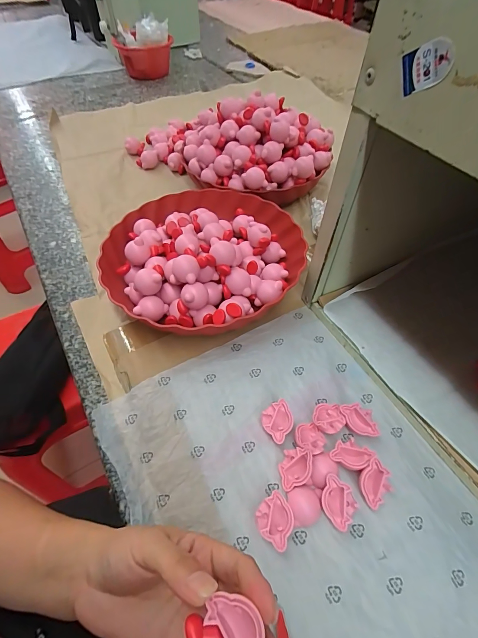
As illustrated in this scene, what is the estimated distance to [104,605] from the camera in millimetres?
191

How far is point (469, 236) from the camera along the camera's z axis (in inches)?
17.23

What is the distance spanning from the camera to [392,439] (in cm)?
29.2

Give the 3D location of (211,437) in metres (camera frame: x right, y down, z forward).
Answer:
(-0.025, 0.107, 0.290)

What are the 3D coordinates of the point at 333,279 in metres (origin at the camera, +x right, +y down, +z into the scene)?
(0.105, -0.044, 0.356)

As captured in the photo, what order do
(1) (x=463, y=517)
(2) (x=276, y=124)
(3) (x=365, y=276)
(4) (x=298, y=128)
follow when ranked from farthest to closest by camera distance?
(4) (x=298, y=128) > (2) (x=276, y=124) > (3) (x=365, y=276) > (1) (x=463, y=517)

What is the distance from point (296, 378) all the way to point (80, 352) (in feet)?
0.784

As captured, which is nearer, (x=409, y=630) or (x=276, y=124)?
(x=409, y=630)

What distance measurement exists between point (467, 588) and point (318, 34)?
1.512 metres

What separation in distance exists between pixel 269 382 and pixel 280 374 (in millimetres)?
16

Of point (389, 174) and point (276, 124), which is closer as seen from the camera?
point (389, 174)

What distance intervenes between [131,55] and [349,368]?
956mm

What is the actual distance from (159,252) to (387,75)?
278 millimetres

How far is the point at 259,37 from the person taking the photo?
1.158m

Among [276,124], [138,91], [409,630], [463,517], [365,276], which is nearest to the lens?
[409,630]

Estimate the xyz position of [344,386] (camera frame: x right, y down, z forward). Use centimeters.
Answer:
(10.7, 6.9, 32.6)

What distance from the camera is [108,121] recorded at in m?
0.739

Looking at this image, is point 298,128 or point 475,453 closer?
point 475,453

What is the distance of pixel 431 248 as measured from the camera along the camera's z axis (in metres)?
0.416

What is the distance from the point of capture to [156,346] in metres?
0.354

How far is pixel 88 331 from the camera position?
1.225 feet

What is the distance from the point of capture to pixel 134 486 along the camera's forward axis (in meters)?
0.272

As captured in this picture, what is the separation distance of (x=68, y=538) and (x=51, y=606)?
0.039m
